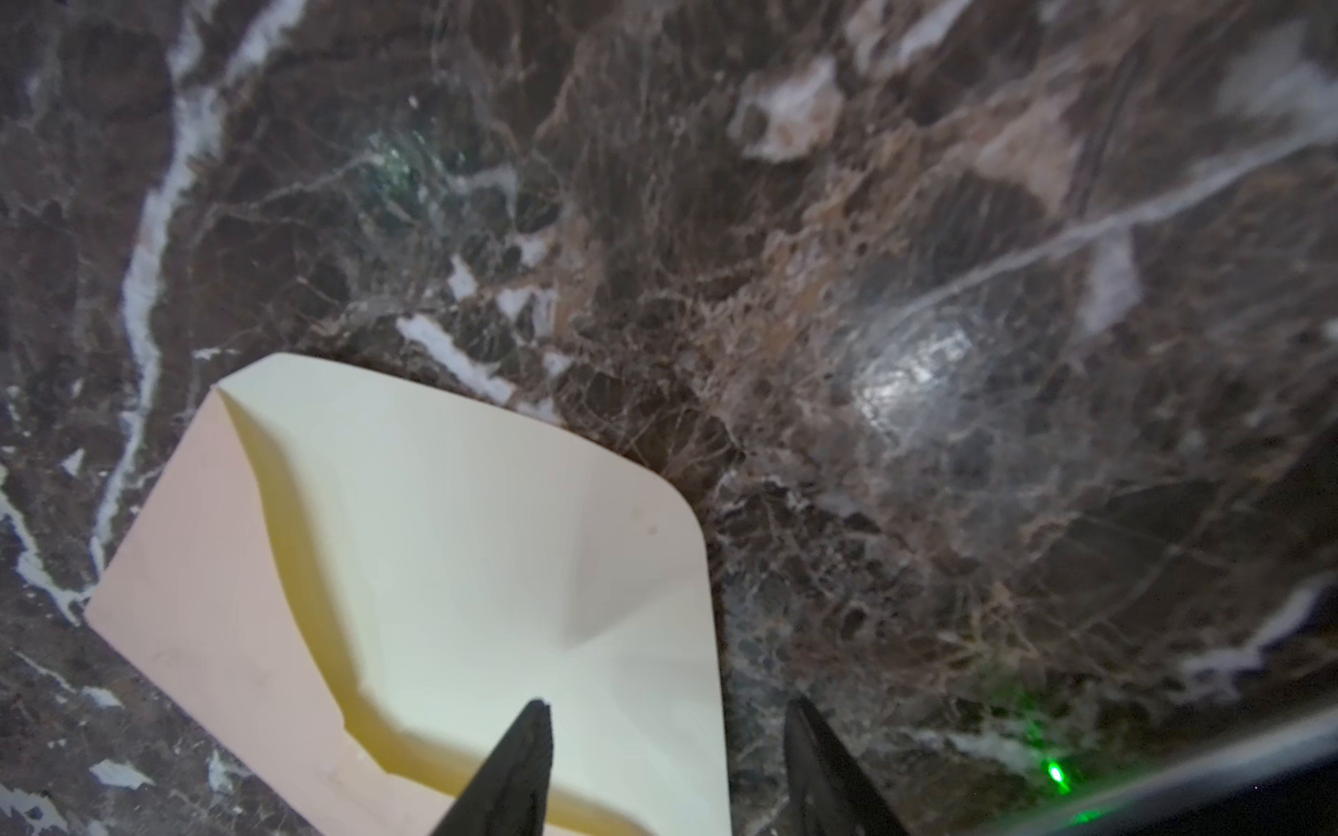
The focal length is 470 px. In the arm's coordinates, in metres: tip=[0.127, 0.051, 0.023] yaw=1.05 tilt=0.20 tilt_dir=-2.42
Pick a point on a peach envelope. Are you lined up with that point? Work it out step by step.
Peach envelope: pixel (392, 561)
Spot straight below the gripper: (670, 635)
Error right in the image ≈ -0.068 m
Error up in the image ≈ 0.010 m
Image right, in the arm's axes = (cos(yaw), sin(yaw)) = (cos(1.05), sin(1.05)) = (0.498, 0.867)
Image up, in the arm's axes = (-sin(yaw), cos(yaw)) = (-0.867, 0.498)
Move = error right · image right + error up · image up = -0.068 · (0.498, 0.867) + 0.010 · (-0.867, 0.498) = (-0.043, -0.054) m
Goal = tip + move = (0.127, 0.051) + (-0.043, -0.054) = (0.084, -0.003) m
Distance to move = √((-0.043)² + (-0.054)²) = 0.069 m
Lined up (within 0.02 m)? 0.069 ≥ 0.02, so no
